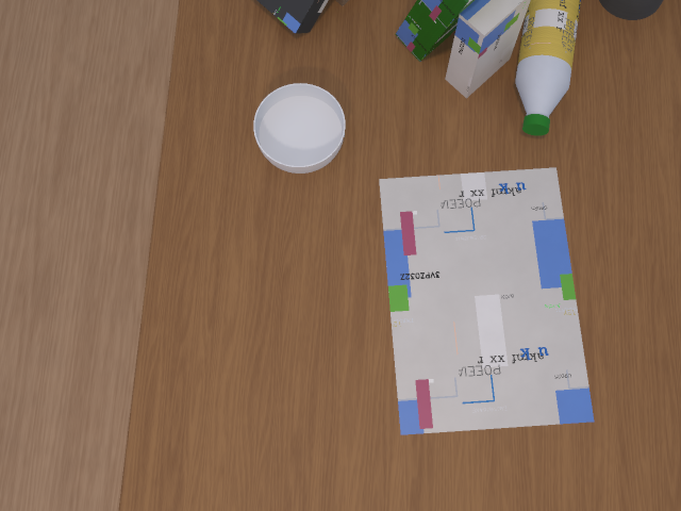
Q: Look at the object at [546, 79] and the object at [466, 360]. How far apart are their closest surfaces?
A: 38 millimeters
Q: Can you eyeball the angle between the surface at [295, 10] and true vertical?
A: 47°
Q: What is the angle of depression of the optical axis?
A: 73°
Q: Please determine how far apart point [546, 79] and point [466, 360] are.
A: 333 millimeters
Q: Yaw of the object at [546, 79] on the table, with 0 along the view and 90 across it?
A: 13°
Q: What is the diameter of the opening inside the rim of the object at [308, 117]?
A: 104 millimeters
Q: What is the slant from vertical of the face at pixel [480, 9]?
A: 90°
